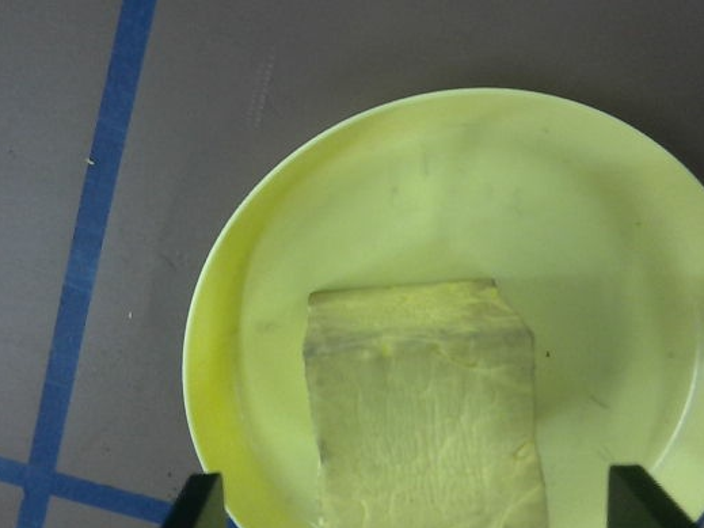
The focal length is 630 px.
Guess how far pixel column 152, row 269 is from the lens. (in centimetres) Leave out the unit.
21.7
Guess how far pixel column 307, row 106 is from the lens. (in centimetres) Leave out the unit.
20.3
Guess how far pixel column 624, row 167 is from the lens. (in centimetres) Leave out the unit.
19.4
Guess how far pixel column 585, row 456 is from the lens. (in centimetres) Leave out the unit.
22.6
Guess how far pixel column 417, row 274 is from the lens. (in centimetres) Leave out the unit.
21.2
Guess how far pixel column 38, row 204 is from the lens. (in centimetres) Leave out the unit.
21.3
